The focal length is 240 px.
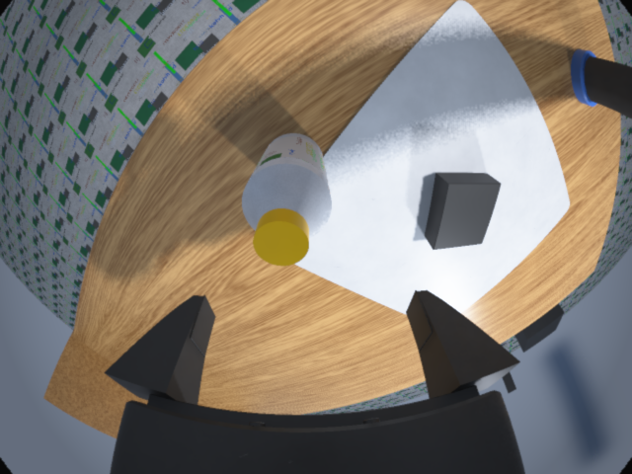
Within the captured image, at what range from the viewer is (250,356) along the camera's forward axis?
489 mm

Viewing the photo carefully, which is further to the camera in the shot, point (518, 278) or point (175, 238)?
point (518, 278)

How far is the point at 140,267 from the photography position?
31.8 centimetres

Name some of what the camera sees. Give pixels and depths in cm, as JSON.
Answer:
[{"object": "box", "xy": [460, 208], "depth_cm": 23.5}, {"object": "bottle", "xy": [287, 198], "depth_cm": 13.2}]

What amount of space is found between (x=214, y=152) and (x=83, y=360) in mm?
1041

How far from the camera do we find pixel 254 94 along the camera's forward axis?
193mm

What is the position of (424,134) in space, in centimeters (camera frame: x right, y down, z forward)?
(11.3, -10.7, 21.8)

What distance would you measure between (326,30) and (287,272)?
293mm

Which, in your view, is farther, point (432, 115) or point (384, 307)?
point (384, 307)

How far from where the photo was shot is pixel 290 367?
1.726 ft

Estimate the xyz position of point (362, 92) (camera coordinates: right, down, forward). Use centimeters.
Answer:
(4.4, -13.7, 19.5)

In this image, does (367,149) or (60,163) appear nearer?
(367,149)

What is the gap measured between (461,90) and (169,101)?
0.303 m

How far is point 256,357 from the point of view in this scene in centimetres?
49.2

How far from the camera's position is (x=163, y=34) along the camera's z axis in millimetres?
586

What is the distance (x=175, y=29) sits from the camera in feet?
1.918

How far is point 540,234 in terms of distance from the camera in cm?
30.5

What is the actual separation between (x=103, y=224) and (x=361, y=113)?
0.390 m
